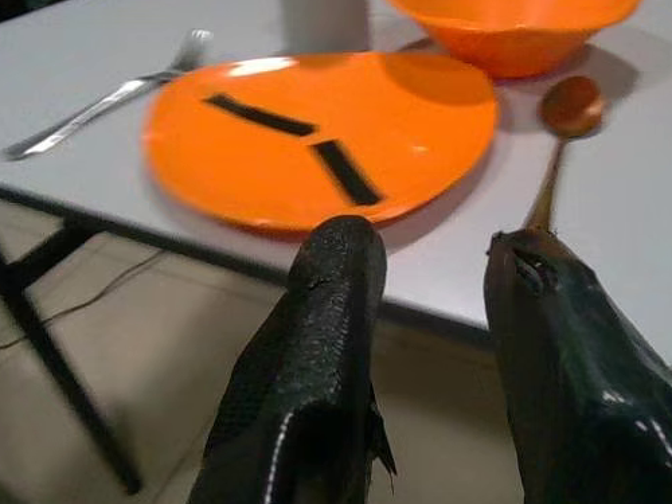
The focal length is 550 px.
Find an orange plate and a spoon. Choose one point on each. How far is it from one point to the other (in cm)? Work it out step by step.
Orange plate: at (317, 132), depth ≈ 37.1 cm
Spoon: at (569, 127), depth ≈ 37.1 cm
Offset across the image ≈ 17.0 cm
Depth offset = 37.1 - 37.1 = 0.0 cm
Total distance = √(offset across the image² + depth offset²) = √(17.0² + 0.0²) = 17.0 cm
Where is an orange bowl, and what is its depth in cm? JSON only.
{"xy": [514, 6], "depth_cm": 49.1}
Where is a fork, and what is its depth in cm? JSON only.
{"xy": [102, 108], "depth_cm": 41.5}
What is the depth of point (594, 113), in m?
0.373
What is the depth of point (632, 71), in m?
0.435
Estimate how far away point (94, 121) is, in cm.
40.2
